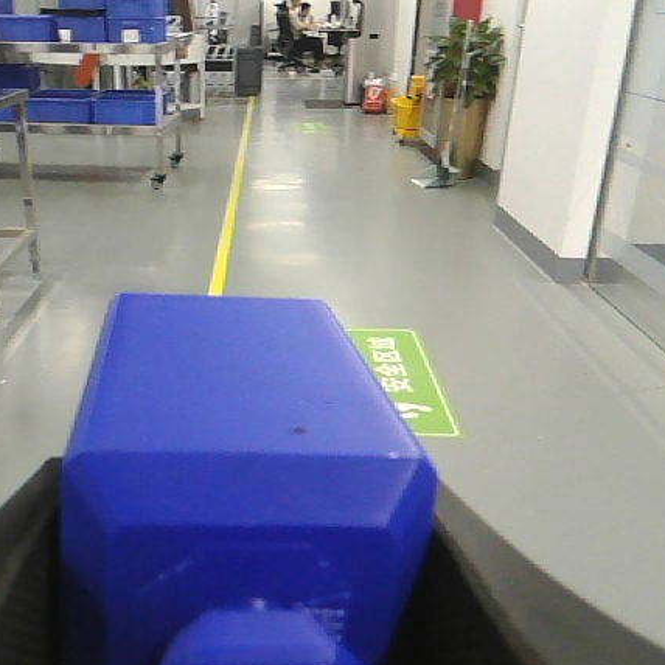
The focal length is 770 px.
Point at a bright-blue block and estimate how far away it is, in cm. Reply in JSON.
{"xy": [232, 442], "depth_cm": 9.7}
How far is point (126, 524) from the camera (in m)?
0.085
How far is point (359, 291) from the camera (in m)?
3.199
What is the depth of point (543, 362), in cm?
256.3
